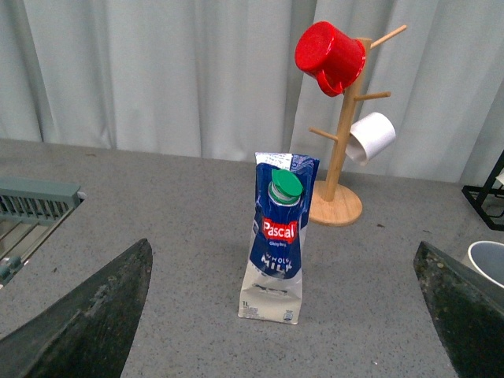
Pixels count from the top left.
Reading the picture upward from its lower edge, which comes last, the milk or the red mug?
the red mug
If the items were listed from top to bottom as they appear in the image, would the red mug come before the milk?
yes
